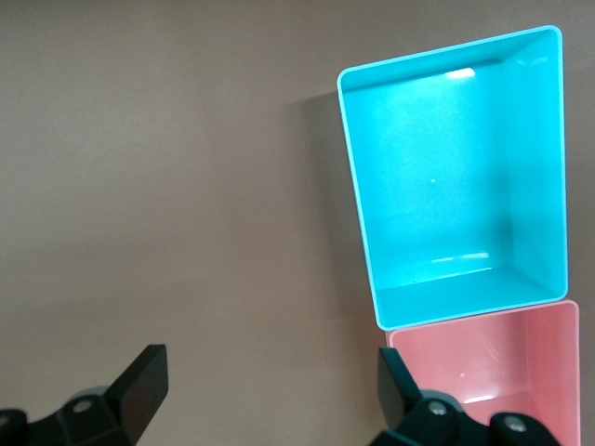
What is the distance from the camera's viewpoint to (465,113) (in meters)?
0.497

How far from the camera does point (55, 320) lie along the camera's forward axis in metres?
0.578

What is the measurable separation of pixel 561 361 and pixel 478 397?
0.152 metres

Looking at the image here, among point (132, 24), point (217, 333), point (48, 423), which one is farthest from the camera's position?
point (217, 333)

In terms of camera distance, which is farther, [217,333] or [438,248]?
[217,333]

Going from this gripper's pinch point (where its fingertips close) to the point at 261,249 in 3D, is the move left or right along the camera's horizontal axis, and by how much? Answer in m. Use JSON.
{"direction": "left", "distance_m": 0.047}

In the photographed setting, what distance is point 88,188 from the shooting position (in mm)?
528

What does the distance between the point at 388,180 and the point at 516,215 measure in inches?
7.58

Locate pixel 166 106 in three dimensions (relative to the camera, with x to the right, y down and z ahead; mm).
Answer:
(-185, -165, 499)

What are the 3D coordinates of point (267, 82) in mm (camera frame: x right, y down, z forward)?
(-44, -195, 491)

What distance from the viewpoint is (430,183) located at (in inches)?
20.51

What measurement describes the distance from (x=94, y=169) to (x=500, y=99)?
585 mm

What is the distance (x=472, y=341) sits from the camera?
0.576 m

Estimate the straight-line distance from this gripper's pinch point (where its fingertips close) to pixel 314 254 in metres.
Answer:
0.386

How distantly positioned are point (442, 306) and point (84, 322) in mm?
553

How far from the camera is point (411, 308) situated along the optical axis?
1.626ft

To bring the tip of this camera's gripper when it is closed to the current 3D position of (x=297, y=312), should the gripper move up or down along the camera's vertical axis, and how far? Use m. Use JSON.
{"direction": "down", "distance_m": 0.080}

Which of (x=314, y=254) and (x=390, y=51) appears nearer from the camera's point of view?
(x=390, y=51)

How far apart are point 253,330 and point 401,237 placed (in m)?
0.275

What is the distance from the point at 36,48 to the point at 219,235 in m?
0.353

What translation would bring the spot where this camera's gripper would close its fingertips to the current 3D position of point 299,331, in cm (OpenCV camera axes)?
(1.1, 11.2, 41.4)

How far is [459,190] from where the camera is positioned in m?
0.523

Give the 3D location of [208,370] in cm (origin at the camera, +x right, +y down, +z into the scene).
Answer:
(-15.2, 24.3, 59.7)

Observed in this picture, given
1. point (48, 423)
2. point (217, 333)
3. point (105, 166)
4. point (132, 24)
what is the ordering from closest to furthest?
1. point (48, 423)
2. point (132, 24)
3. point (105, 166)
4. point (217, 333)

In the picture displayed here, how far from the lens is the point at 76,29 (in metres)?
0.478

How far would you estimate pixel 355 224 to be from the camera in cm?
53.6

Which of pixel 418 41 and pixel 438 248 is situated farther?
pixel 438 248
